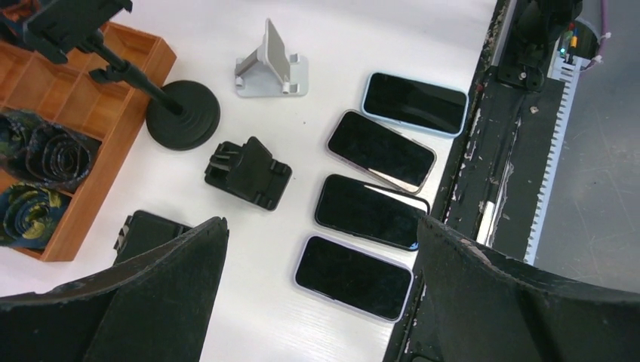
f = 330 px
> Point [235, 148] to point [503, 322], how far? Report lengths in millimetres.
440
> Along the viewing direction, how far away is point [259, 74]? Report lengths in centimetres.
50.6
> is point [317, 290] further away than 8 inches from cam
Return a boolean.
true
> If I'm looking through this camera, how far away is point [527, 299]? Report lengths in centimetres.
6.8
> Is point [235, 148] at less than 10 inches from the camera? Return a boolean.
false
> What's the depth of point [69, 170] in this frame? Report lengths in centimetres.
44.0
